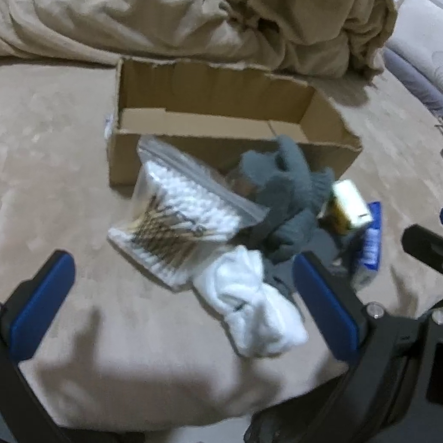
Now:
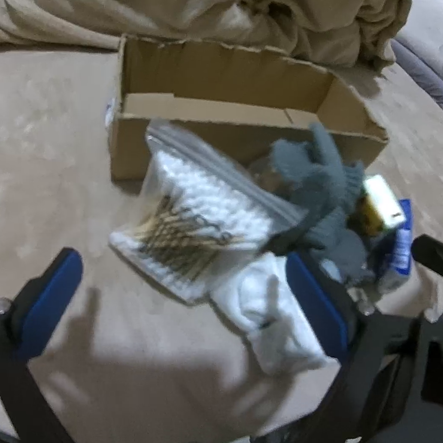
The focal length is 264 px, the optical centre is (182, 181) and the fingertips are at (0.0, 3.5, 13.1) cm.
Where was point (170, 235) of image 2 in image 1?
[156, 229]
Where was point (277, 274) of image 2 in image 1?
[248, 264]
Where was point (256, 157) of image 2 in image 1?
[234, 165]
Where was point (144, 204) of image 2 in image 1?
[136, 204]
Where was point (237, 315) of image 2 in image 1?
[214, 299]
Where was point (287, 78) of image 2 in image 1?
[270, 93]
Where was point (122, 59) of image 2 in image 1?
[119, 80]
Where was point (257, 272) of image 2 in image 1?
[230, 261]
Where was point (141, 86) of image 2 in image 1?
[136, 102]
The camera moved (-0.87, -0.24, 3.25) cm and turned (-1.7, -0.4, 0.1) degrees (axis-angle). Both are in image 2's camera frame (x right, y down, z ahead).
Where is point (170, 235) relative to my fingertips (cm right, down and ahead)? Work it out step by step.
Match in image 1: (156, 229)
Lens distortion: small
Corrected for the turn = (156, 229) rotated by (1.7, 0.4, -0.1) degrees = (158, 221)
Shift in y = 221 - 235 = -14 px
Pixels from centre = 221 - 181 = 40 px
Depth = (focal length · move down - pixels from centre · move ahead) / shift = (264 · (-0.24) - 40 · 3.25) / (-14) = (-63.36 - 130) / (-14) = -193.36 / (-14) = 13.8 cm
Right of the camera = (x - centre x) · depth / focal length = (170 - 182) · 13.8 / 264 = -0.6 cm
Down from the camera = (y - centre y) · depth / focal length = (235 - 181) · 13.8 / 264 = 2.8 cm
Offset = (right, down, depth) - fingertips = (-0.6, 2.8, 13.8) - (0.0, 3.5, 13.1) = (-0.6, -0.7, 0.7) cm
Between the fingers? maybe
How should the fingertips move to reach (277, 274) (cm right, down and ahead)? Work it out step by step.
Match in image 1: (248, 264)
Lens distortion: too large to triangulate
Estimated depth ≈ 13.7 cm
Right of the camera ≈ 5.4 cm
Down from the camera ≈ 5.3 cm
Offset = (right, down, depth) - fingertips = (5.4, 5.3, 13.7) - (0.0, 3.5, 13.1) = (5.4, 1.8, 0.6) cm
Between the fingers? no
